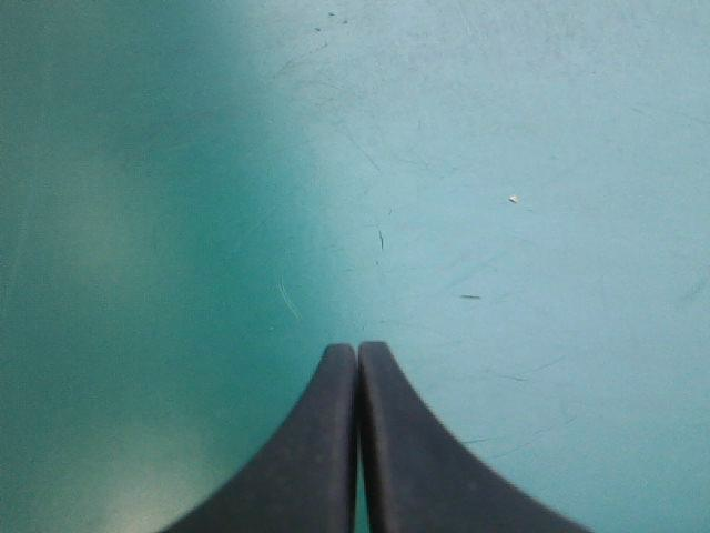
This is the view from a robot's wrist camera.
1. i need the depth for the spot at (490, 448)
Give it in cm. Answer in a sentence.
Along the camera's viewing axis, the spot at (490, 448) is 23 centimetres out.
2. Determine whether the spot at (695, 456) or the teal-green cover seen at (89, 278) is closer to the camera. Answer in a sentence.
Of the two, the spot at (695, 456) and the teal-green cover seen at (89, 278), the one nearest the camera is the spot at (695, 456).
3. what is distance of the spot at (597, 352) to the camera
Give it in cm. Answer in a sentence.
The camera is separated from the spot at (597, 352) by 24 centimetres.
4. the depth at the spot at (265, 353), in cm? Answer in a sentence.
The camera sees the spot at (265, 353) at a depth of 25 centimetres.
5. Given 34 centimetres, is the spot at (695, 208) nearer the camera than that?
yes
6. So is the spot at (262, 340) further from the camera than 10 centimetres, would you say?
yes
